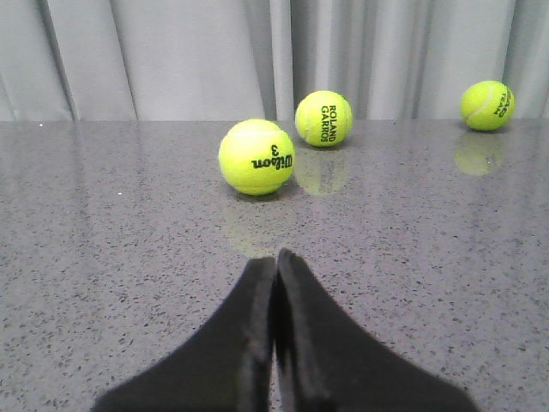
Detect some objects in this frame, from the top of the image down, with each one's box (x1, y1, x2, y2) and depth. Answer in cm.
yellow tennis ball: [461, 81, 515, 130], 53.5 cm
yellow tennis ball: [295, 90, 353, 147], 48.0 cm
yellow tennis ball: [218, 118, 295, 196], 34.8 cm

